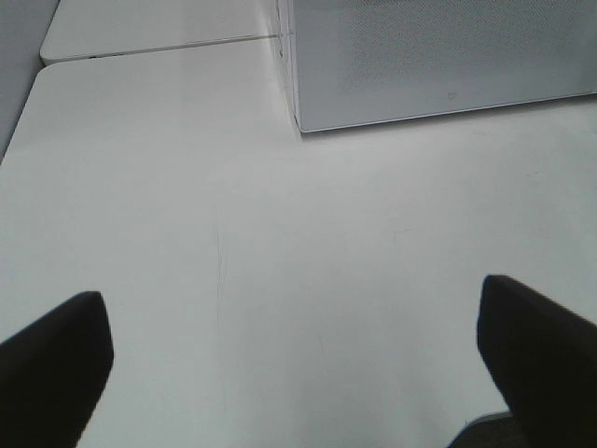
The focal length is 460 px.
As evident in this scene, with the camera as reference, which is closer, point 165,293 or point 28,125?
point 165,293

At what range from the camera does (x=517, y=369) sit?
0.345 feet

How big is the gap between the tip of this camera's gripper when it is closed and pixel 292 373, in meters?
0.263

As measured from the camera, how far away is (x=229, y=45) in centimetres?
67.8

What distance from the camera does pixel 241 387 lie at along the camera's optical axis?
35.9 centimetres

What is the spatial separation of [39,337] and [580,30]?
20.90 inches

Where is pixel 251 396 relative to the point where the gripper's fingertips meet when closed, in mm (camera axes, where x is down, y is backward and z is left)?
(115, -233, 35)

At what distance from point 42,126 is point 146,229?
0.241 m

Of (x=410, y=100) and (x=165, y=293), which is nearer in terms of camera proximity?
(x=165, y=293)

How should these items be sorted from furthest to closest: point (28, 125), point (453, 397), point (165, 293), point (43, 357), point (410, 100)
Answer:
1. point (28, 125)
2. point (410, 100)
3. point (165, 293)
4. point (453, 397)
5. point (43, 357)

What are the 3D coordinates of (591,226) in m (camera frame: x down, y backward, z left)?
(0.021, -0.430, -0.273)

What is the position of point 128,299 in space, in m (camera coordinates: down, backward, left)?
(0.086, -0.417, 0.152)

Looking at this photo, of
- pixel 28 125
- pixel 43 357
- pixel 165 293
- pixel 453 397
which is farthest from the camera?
pixel 28 125

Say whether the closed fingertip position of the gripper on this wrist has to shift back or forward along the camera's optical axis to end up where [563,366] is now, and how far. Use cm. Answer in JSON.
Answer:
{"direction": "back", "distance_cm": 3.2}

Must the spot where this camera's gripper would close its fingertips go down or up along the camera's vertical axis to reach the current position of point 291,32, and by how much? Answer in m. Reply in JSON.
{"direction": "up", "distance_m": 0.190}

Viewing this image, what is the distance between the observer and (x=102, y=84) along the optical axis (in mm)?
636

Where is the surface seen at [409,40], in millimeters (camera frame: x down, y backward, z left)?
(-157, -445, -108)

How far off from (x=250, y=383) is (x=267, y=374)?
0.014 meters

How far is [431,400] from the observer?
34.3cm

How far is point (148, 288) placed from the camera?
0.422 m

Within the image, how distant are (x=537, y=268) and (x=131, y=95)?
1.703 feet

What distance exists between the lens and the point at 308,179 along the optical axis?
1.624ft

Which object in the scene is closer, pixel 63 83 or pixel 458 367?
pixel 458 367

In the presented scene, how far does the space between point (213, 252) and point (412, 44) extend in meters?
0.279

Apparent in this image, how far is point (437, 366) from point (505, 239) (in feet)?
0.467

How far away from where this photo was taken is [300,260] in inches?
16.89

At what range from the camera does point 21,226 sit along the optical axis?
481 mm
